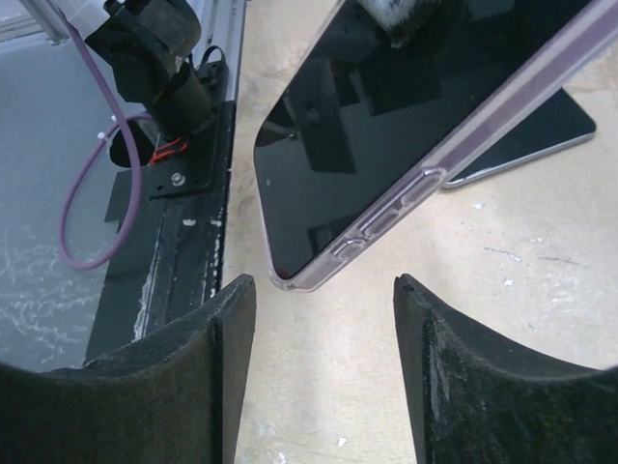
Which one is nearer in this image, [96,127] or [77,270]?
[77,270]

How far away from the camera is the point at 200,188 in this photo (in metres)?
0.417

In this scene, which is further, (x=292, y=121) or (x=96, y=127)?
(x=96, y=127)

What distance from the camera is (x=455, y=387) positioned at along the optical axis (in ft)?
0.246

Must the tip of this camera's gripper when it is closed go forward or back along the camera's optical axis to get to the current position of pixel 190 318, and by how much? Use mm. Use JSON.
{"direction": "back", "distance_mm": 45}

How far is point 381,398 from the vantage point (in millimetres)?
284

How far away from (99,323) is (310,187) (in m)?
0.310

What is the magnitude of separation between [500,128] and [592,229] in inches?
11.13

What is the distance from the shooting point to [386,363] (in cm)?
29.6

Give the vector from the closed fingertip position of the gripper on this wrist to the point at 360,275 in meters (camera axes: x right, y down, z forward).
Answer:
(0.036, 0.017, 0.188)

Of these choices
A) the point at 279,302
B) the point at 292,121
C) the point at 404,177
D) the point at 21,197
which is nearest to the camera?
the point at 404,177

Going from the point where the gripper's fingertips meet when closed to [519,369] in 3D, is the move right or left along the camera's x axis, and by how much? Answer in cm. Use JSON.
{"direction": "right", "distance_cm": 2.7}

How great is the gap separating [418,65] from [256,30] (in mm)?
523

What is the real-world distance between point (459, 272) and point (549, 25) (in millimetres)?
262

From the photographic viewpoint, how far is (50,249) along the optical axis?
0.429 meters

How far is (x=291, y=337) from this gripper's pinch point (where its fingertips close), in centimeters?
18.8

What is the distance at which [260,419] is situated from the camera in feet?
0.981

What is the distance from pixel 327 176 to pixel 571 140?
0.312 metres

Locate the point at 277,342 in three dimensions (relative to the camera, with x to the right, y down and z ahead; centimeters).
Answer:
(-2.4, 8.6, 32.6)

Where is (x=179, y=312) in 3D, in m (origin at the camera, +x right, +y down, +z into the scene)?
(-0.109, 0.068, 0.356)

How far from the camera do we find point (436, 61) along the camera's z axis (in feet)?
0.308

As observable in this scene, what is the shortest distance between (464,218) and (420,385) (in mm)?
261

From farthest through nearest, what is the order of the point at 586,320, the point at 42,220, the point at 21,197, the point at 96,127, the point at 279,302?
1. the point at 96,127
2. the point at 21,197
3. the point at 42,220
4. the point at 279,302
5. the point at 586,320

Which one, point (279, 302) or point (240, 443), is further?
point (279, 302)

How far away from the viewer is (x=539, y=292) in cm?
29.3

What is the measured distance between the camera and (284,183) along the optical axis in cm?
14.5

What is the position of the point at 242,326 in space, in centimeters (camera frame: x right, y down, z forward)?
(-1.9, 2.7, 12.3)
